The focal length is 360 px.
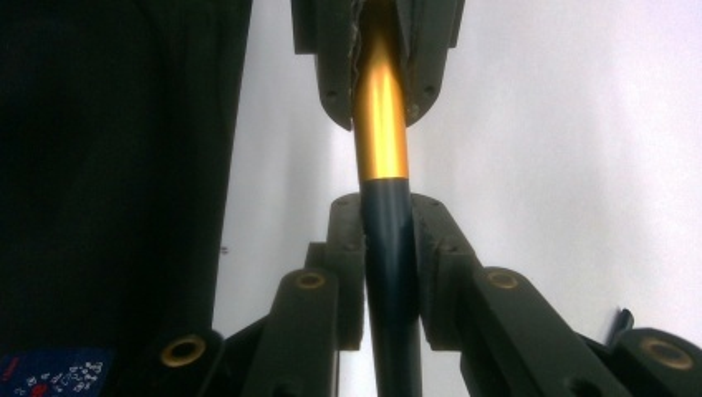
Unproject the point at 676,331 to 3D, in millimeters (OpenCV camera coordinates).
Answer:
(146, 60, 161)

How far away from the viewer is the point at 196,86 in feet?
0.577

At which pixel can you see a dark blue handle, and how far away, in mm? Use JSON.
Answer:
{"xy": [389, 273], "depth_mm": 81}

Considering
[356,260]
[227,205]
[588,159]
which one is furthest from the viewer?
[588,159]

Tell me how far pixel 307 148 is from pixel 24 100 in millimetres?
142

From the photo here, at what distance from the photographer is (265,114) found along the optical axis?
0.544ft

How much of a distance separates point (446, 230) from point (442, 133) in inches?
4.15

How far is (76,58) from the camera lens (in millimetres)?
186

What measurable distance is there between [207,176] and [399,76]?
120 mm

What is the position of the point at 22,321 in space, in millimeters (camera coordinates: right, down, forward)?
(-139, 52, 151)

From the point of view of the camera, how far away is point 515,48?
0.613 ft

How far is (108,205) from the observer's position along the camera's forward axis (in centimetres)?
17.3

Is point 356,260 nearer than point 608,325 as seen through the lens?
Yes

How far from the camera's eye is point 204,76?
17.6cm

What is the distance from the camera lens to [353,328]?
0.070 m

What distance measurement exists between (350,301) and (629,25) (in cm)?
23.1

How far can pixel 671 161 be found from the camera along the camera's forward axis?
0.592 feet

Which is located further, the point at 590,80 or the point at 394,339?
the point at 590,80
